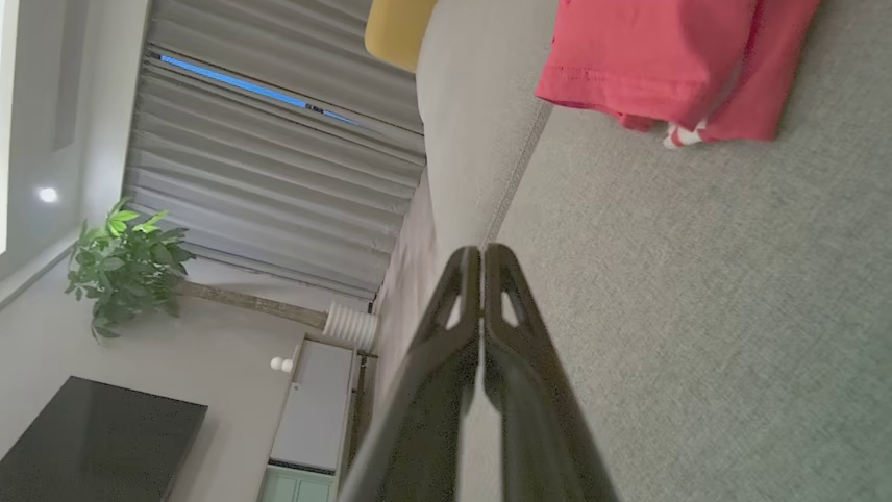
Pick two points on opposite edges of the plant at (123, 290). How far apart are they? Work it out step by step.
Real span: about 71.3 cm
Edge pixels: (112, 338), (139, 223)
Apparent span = sqrt((139 - 112)^2 + (338 - 223)^2) = 118 px
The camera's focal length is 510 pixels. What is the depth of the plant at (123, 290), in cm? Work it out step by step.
Distance = focal length * real span / apparent span = 510 * 71.3 / 118 = 308.2 cm
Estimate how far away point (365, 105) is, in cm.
371.6
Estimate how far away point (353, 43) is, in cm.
352.9
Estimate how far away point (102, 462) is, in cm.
228.5
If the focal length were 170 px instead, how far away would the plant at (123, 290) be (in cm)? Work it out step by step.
Distance = focal length * real span / apparent span = 170 * 71.3 / 118 = 102.7 cm
